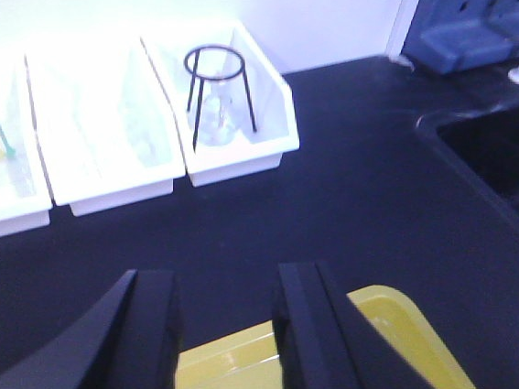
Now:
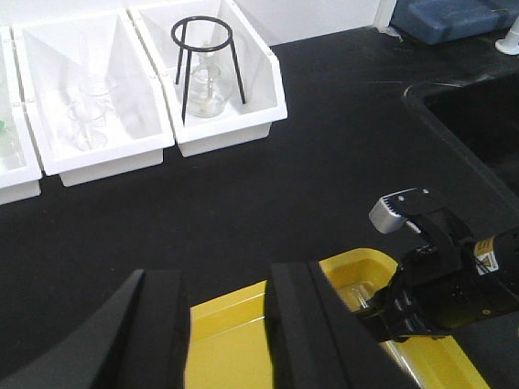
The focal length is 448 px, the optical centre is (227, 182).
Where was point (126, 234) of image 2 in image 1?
[135, 266]
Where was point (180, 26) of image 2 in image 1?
[193, 55]
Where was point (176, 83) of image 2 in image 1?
[187, 112]
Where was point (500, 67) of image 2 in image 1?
[513, 97]
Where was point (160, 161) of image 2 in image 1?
[170, 191]
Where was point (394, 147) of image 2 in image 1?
[408, 179]
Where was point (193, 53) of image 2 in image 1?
[205, 82]
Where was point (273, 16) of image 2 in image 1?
[284, 45]
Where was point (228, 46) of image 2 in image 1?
[240, 75]
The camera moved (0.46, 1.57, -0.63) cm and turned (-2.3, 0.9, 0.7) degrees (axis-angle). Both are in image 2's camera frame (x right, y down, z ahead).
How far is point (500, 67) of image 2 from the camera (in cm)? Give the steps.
In image 1: (513, 97)
Lens distortion: small
Without the rotation = (513, 97) rotated by (2.3, -0.9, -0.7) degrees = (504, 76)
Disparity in y = 76 − 67 = 9 px, too small to triangulate
Depth ≈ 79.1 cm
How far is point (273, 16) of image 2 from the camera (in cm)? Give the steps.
In image 1: (284, 45)
Lens distortion: small
Without the rotation = (284, 45) rotated by (2.3, -0.9, -0.7) degrees = (276, 25)
Disparity in y = 25 − 16 = 9 px, too small to triangulate
Depth ≈ 77.1 cm
